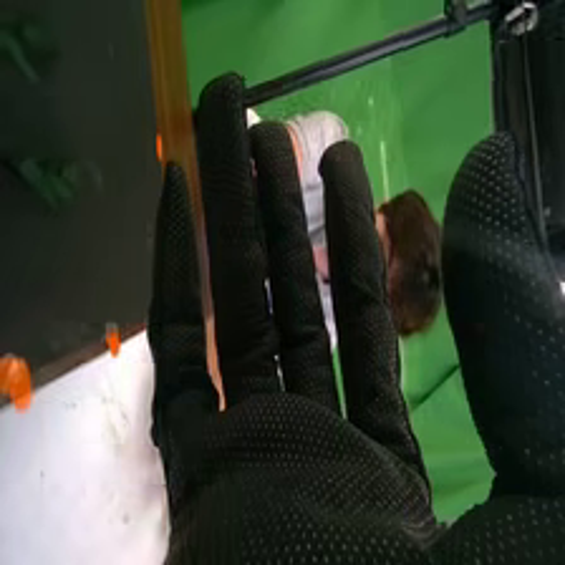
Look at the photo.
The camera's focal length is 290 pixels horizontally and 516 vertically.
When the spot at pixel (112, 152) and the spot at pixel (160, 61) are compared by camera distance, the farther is the spot at pixel (160, 61).
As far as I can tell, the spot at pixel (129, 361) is 26 cm from the camera.
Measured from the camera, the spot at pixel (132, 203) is 28 cm away.
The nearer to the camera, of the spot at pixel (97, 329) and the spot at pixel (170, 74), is the spot at pixel (97, 329).
